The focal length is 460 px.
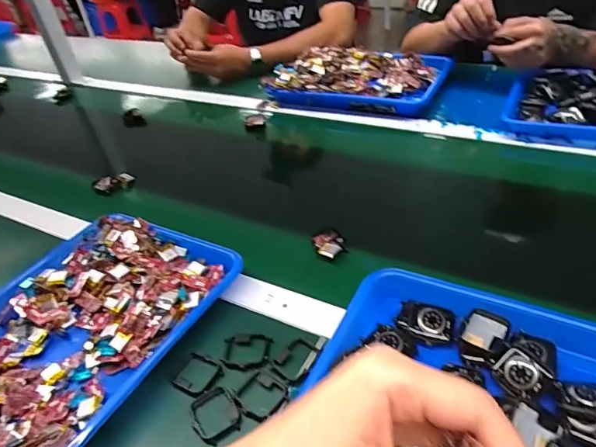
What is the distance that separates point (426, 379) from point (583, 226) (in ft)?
3.32

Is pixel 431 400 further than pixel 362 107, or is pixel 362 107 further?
pixel 362 107

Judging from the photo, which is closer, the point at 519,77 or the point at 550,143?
the point at 550,143

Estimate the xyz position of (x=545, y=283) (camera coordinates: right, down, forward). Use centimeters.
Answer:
(58.1, 14.1, 103.8)

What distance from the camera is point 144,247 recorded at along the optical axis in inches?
22.34

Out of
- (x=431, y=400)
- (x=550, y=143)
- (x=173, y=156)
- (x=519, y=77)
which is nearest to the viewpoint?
(x=431, y=400)

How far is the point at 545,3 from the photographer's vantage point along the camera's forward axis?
2.983 ft

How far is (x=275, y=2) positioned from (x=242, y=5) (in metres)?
0.14

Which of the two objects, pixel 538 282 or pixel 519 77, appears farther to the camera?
pixel 538 282

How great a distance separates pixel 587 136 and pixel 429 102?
25.5cm

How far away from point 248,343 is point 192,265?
0.426 ft

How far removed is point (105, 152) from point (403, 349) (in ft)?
4.92

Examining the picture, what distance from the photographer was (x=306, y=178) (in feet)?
5.77

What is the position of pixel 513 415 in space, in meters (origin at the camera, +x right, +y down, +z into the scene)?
(0.157, 0.140, 0.325)

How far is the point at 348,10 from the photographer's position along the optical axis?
1120mm

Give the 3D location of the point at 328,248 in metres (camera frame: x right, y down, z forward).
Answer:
(0.037, 0.030, 0.539)

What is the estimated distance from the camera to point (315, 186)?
1782 mm

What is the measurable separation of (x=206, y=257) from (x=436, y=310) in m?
0.28

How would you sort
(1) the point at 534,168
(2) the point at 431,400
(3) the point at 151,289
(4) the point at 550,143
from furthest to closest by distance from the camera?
(1) the point at 534,168
(4) the point at 550,143
(3) the point at 151,289
(2) the point at 431,400

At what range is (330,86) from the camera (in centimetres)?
91.7

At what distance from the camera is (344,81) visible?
0.92 m

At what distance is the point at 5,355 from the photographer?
49.5 cm

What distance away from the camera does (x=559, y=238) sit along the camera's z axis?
1.01 m
